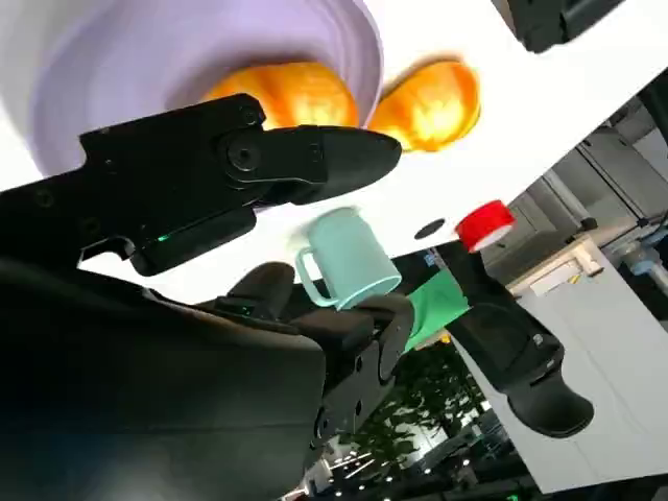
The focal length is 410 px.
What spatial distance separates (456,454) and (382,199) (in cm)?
489.4

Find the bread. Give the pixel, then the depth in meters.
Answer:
[280, 92], 0.219 meters

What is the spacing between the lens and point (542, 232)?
2144mm

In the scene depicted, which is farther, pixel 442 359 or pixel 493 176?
pixel 442 359

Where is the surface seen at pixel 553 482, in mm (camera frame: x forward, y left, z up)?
(2379, -1287, -1350)

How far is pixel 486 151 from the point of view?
1.665 feet

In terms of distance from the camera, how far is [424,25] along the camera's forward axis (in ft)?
0.907

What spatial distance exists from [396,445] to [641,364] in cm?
302.2

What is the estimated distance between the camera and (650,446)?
79.79 inches

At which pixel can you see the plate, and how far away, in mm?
[187,43], 207 mm

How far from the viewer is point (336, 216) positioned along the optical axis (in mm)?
456

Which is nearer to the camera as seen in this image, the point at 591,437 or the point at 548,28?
the point at 548,28

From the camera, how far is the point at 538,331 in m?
1.477

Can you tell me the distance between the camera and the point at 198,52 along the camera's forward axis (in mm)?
215

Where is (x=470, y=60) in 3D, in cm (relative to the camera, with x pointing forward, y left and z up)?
(33.2, -11.1, 15.9)

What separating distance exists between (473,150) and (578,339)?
7.154 feet

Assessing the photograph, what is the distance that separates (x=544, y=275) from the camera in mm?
2070

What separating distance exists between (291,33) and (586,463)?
2777mm

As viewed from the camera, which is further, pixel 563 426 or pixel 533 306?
pixel 533 306
